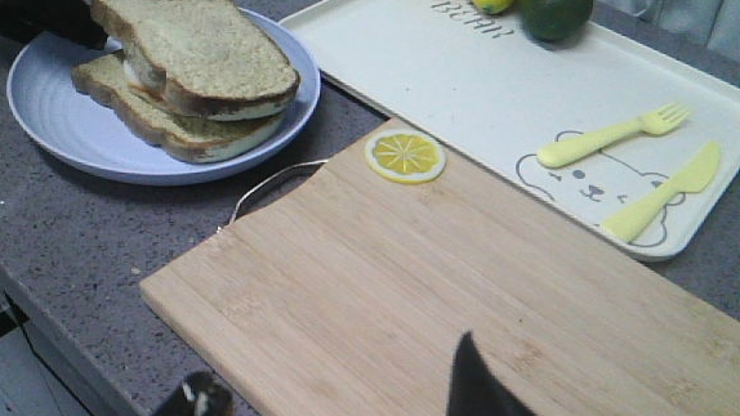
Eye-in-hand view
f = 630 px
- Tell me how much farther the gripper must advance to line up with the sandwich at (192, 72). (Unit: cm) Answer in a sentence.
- The forward offset of the sandwich at (192, 72) from the gripper's fingertips along the gripper's axis is 34.2 cm.
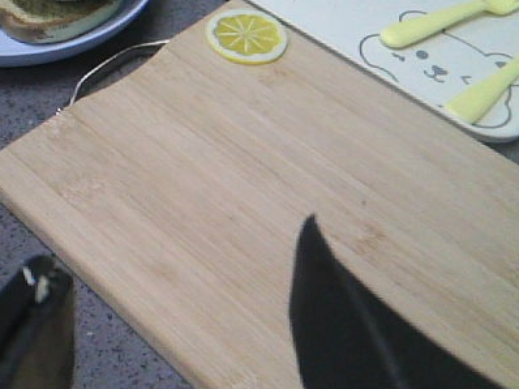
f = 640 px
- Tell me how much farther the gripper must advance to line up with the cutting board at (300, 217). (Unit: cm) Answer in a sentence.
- The forward offset of the cutting board at (300, 217) from the gripper's fingertips along the gripper's axis is 22.0 cm.
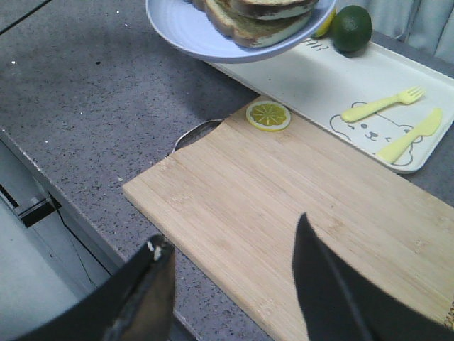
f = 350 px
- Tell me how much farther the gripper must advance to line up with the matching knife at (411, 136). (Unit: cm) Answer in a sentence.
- The forward offset of the matching knife at (411, 136) from the gripper's fingertips along the gripper's axis is 35.9 cm.
